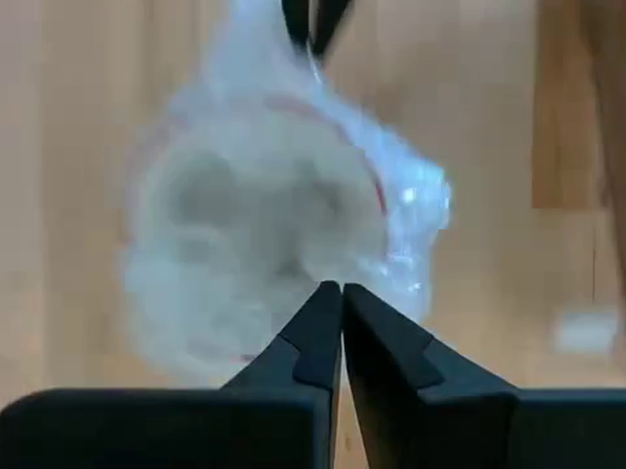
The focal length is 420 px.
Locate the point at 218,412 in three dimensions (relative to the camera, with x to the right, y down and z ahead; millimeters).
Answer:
(-8, 14, 33)

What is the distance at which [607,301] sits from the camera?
0.727 feet

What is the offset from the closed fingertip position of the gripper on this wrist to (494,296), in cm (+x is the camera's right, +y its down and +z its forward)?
(8.4, 1.3, 10.9)

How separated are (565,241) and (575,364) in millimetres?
67

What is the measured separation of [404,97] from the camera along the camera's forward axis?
0.206m

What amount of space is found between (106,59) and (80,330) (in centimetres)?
13.2

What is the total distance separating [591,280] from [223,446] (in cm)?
24.1

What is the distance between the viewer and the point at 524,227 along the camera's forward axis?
0.706 ft

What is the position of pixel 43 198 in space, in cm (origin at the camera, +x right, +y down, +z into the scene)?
(-13.0, -1.7, 20.2)

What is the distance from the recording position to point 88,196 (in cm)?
20.3

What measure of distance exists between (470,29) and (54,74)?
20.0 cm

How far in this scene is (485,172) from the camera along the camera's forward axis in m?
0.212

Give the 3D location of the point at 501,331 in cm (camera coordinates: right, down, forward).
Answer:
(9.9, 5.1, 22.0)

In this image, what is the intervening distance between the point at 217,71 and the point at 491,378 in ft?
0.602

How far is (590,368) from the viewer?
225 mm

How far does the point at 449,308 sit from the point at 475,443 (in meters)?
0.187

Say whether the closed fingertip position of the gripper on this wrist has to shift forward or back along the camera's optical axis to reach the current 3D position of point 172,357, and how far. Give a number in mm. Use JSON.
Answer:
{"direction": "forward", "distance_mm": 99}

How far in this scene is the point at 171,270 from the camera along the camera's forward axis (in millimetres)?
205

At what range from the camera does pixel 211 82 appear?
199 mm

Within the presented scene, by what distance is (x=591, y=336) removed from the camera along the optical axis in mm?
223

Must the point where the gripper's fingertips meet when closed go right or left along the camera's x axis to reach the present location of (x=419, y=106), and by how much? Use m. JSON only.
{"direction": "right", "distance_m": 0.041}

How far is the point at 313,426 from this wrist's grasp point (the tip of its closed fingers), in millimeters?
76
